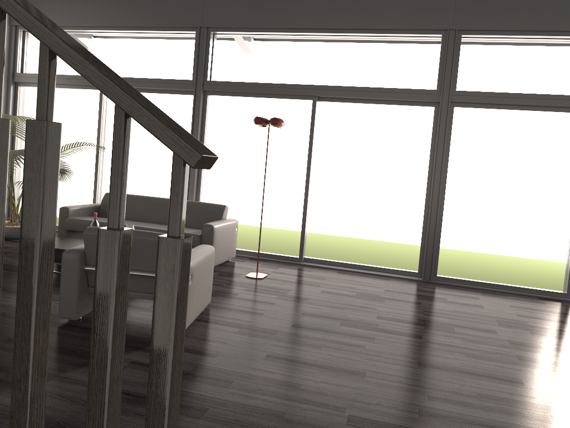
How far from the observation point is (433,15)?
235 inches

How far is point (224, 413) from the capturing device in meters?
2.48

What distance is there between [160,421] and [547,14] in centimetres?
628

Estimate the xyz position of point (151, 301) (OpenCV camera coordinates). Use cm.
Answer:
(-116, 93, 428)

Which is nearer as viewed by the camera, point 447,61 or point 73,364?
point 73,364

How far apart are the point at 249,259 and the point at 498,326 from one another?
10.6 ft

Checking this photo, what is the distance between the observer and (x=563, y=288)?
19.3ft

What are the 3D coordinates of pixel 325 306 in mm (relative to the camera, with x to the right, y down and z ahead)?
(376, 1041, 4596)

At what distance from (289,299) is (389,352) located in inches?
54.9

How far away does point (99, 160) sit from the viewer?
7.36 meters

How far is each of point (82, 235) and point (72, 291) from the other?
3091 millimetres

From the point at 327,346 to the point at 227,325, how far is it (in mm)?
802

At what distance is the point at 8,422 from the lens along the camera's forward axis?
224cm

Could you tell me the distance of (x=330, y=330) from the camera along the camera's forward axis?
3920 millimetres

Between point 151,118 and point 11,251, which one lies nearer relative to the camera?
point 151,118

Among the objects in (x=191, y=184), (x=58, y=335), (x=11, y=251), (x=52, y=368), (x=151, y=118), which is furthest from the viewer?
(x=191, y=184)

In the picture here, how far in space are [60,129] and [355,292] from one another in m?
4.66

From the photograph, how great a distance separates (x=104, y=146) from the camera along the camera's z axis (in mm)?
7433

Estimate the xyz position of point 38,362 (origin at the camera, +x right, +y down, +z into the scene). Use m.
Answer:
(-0.45, 0.31, 0.90)

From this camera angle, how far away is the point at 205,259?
3928 millimetres

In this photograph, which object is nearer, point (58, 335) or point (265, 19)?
point (58, 335)

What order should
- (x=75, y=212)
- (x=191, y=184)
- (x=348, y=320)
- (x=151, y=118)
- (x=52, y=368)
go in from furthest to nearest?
(x=191, y=184) > (x=75, y=212) > (x=348, y=320) > (x=52, y=368) > (x=151, y=118)

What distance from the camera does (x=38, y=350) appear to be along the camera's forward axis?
0.90 m
